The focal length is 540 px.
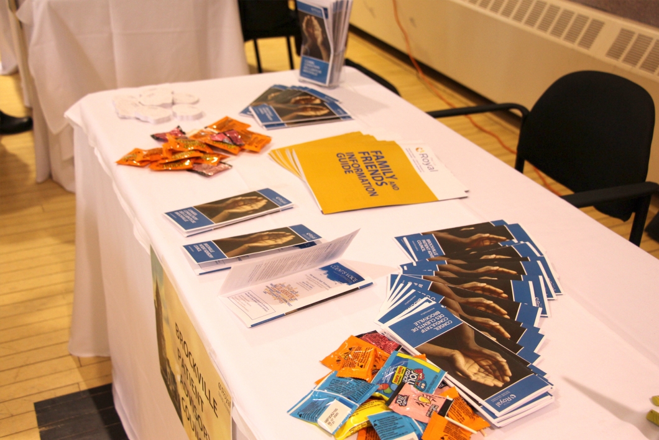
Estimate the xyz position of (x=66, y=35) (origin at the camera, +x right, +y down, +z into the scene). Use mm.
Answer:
(-1030, -720, 2105)

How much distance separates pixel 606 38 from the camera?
8.88 feet

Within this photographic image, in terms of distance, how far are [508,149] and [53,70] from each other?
2.41 metres

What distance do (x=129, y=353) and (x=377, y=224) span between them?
736 millimetres

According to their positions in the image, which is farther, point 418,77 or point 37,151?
point 418,77

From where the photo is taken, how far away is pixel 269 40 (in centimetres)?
477

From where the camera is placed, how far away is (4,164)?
2730 millimetres

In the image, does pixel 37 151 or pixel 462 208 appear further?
pixel 37 151

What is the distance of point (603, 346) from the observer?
79 cm

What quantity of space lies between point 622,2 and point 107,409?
284cm

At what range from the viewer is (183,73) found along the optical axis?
2.43 metres

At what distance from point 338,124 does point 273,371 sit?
853 millimetres

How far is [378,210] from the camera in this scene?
1.09 metres

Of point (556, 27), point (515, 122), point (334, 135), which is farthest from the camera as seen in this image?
point (515, 122)

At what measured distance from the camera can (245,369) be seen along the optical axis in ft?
2.32

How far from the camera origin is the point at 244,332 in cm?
77

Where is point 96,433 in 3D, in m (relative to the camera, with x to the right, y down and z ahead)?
(-0.65, 0.60, 1.51)

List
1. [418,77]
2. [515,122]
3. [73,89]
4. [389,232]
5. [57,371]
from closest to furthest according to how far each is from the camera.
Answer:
[389,232], [57,371], [73,89], [515,122], [418,77]

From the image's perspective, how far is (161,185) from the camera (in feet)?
3.62

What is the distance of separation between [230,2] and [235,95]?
1.01 metres

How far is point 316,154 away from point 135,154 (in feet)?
1.30

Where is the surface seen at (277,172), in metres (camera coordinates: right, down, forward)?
(-0.11, -0.11, 1.19)

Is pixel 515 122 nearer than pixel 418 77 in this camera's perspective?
Yes
